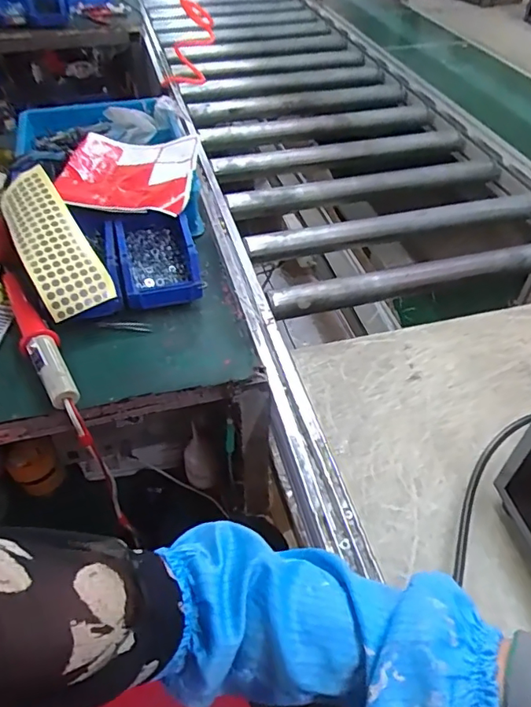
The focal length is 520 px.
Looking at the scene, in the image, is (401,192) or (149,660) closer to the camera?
(149,660)

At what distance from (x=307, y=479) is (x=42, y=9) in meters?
1.973

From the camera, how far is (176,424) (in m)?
1.006

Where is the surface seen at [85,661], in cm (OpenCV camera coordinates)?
(-9.3, 16.0, 26.7)

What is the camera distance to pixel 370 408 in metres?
0.632

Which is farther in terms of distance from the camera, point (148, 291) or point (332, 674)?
point (148, 291)

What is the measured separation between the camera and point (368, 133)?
1.361 metres

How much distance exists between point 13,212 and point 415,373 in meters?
0.606

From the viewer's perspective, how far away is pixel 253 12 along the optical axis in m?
2.035

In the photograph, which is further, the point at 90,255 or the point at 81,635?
the point at 90,255

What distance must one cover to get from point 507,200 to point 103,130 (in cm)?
79.2

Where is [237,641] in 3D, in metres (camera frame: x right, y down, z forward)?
(-0.017, 0.169, 0.300)

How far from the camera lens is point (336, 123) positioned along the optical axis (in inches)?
52.50

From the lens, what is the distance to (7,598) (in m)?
0.246

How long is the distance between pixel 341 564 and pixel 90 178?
71.4 cm

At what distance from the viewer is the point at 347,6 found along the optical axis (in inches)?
76.80

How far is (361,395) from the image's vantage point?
646 mm

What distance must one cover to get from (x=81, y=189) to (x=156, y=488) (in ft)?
1.904

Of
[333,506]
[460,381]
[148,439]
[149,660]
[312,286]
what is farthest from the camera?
[148,439]

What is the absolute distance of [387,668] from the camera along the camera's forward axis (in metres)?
0.276

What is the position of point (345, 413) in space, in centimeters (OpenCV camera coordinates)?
(9.8, 7.3, 62.5)

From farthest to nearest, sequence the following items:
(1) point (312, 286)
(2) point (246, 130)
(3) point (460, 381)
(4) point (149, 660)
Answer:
(2) point (246, 130)
(1) point (312, 286)
(3) point (460, 381)
(4) point (149, 660)

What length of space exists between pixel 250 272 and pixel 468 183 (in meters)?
0.624
